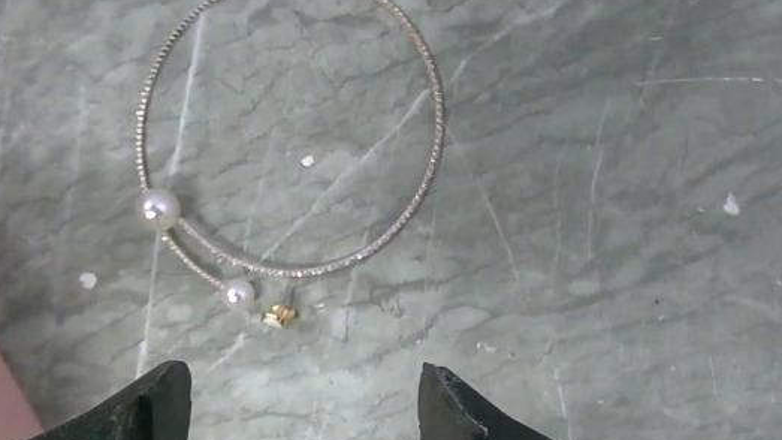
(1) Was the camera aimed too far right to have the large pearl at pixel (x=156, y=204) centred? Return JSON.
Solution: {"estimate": "yes"}
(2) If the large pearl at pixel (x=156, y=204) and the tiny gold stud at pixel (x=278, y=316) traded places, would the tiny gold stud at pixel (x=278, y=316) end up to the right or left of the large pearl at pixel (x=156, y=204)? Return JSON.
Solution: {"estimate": "left"}
